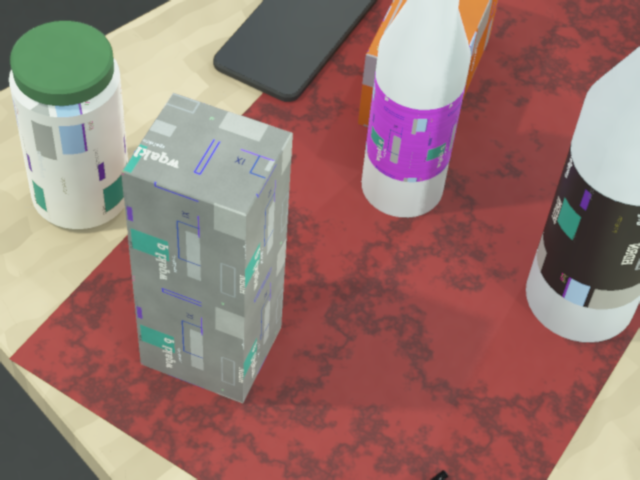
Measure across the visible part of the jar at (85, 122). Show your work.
Physical size ≈ 6.8 cm
Opposite edges: (19, 130), (123, 119)
Apparent size = sqrt((123 - 19)^2 + (130 - 119)^2) = 105 px
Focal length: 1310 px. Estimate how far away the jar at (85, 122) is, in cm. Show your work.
Distance = focal length * physical size / apparent size = 1310 * 6.8 / 105 = 84.8 cm
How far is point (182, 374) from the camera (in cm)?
85.0
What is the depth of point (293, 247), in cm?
92.6
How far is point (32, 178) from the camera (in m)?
0.894
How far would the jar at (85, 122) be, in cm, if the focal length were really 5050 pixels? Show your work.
Distance = focal length * physical size / apparent size = 5050 * 6.8 / 105 = 327.0 cm
